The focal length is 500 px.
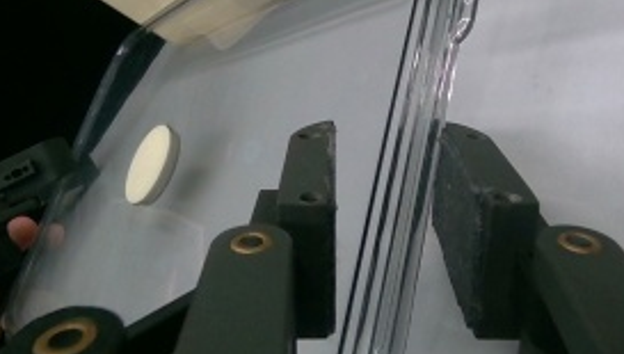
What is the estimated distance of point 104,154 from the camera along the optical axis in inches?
15.01

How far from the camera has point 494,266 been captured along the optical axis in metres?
0.074

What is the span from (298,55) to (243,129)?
0.042 m

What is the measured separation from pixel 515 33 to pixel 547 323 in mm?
83

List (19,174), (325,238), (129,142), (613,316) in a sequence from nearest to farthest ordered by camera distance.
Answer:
(613,316) < (325,238) < (19,174) < (129,142)

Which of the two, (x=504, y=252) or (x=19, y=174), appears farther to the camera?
(x=19, y=174)

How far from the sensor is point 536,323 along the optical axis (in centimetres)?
7.2

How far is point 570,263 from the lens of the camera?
0.063m

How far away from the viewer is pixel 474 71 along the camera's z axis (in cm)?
12.0

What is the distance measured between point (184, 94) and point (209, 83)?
0.030 meters

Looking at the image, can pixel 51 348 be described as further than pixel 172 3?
No

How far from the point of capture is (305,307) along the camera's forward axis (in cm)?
8.0

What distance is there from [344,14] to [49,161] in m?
0.192

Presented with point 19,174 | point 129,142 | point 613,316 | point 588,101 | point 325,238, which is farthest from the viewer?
point 129,142

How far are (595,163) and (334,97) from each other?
0.351 feet

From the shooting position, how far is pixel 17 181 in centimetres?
28.8

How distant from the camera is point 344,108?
0.575 feet

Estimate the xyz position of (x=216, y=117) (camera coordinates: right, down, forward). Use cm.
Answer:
(-4.9, -3.1, 26.1)

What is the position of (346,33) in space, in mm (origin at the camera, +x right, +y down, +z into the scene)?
(14, -59, 198)

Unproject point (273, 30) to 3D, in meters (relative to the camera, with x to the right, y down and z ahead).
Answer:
(-0.020, -0.076, 0.254)

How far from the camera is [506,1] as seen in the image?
0.434 feet

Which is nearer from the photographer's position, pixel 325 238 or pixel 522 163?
pixel 325 238

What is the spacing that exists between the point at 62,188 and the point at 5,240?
0.044 m
